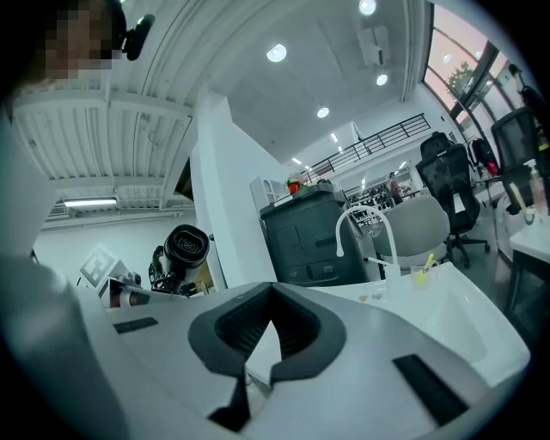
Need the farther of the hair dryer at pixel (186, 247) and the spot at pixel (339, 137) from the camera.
It would be the spot at pixel (339, 137).
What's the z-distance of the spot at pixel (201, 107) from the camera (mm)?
Maybe 933 mm.
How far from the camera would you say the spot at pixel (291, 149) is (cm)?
Maybe 603.9 cm.
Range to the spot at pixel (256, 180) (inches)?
Depth: 90.4 in.
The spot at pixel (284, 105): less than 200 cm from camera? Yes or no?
No
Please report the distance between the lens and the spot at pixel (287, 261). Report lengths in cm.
Its depth is about 83.6 cm.
